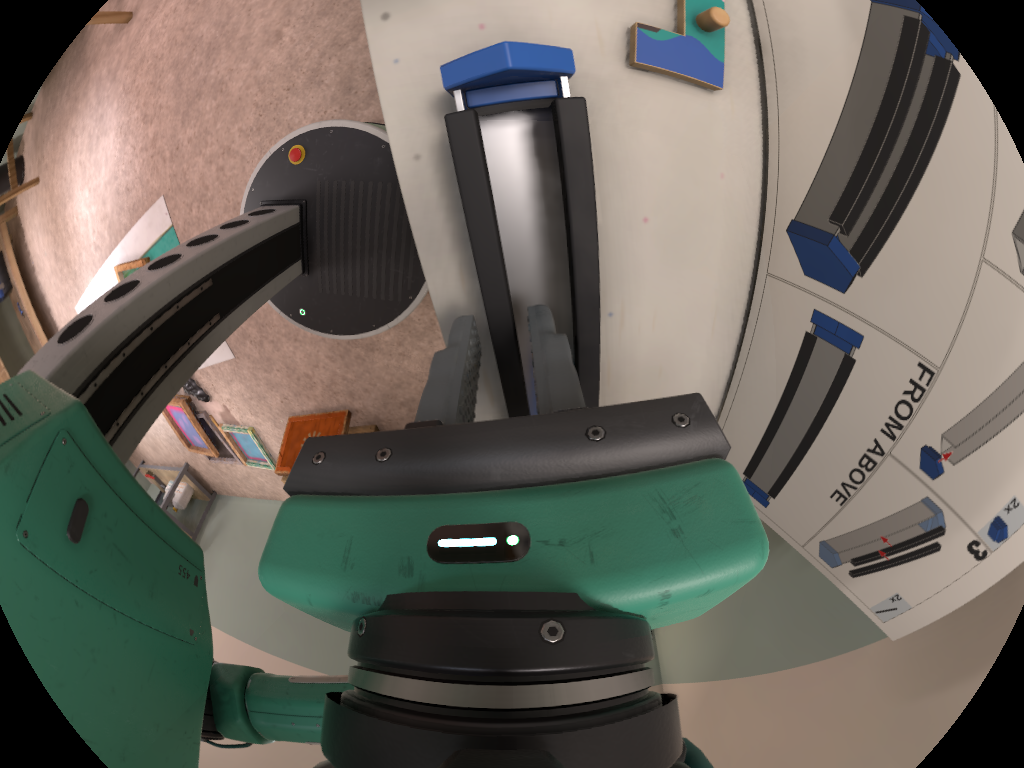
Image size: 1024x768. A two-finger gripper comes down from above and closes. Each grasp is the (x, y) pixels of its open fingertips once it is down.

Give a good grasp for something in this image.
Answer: [[458, 249], [527, 242]]

